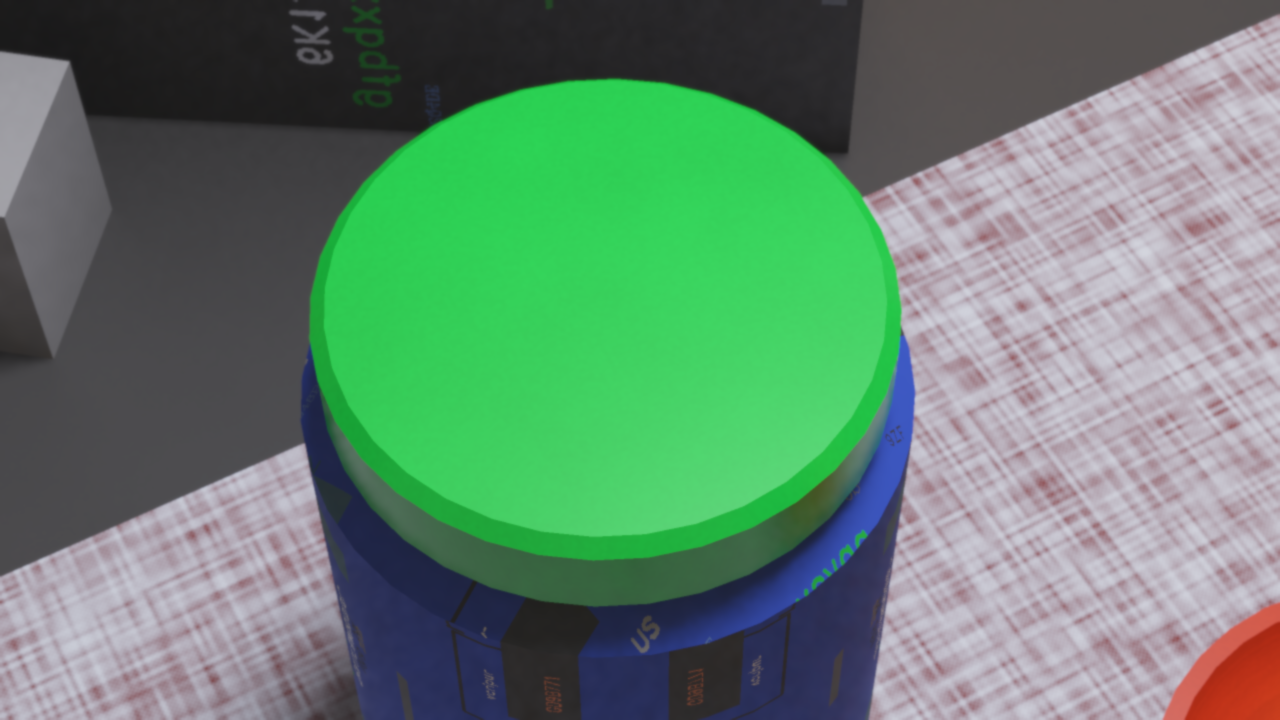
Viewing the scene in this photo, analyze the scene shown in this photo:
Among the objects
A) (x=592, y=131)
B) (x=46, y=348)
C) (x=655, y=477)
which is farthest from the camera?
(x=46, y=348)

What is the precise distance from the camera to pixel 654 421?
301mm

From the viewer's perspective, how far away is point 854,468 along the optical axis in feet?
1.00

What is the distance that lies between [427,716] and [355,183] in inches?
6.28

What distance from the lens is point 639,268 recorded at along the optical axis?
0.31 metres

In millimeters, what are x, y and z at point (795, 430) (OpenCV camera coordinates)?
(19, 8, 300)

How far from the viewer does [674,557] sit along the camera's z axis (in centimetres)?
29.4

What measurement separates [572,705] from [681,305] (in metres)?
0.05

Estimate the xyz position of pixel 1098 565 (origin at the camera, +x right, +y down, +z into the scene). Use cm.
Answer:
(7.7, 3.5, 42.3)

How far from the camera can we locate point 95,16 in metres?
0.46

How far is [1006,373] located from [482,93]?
11.0 cm

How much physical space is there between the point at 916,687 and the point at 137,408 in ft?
0.48

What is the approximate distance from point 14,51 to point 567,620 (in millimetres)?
214

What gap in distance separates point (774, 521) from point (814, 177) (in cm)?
5.0

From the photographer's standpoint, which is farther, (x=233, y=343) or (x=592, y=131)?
(x=233, y=343)

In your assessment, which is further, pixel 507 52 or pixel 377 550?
pixel 507 52

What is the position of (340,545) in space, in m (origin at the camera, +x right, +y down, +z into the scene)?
(-0.038, 0.024, 0.321)

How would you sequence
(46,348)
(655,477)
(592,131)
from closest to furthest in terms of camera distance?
1. (655,477)
2. (592,131)
3. (46,348)

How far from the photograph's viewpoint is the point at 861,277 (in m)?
0.31

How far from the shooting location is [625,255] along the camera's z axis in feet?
1.03

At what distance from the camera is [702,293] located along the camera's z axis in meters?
0.31

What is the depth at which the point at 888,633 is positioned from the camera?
0.42 metres

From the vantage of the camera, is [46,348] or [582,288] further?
[46,348]
